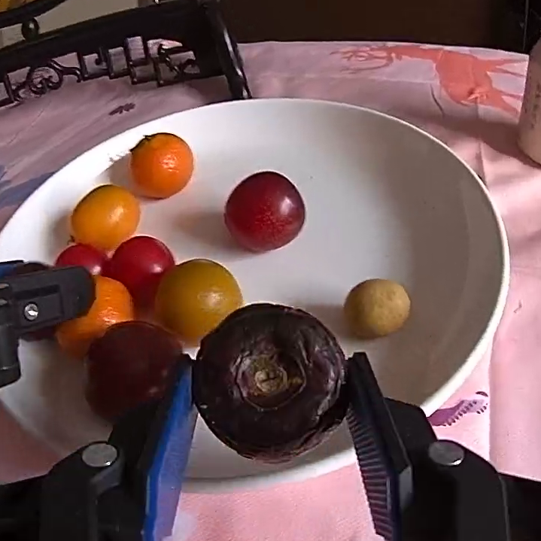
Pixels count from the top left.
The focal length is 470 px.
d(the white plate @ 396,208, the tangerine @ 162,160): 5.3 inches
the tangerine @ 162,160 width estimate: 1.5 inches
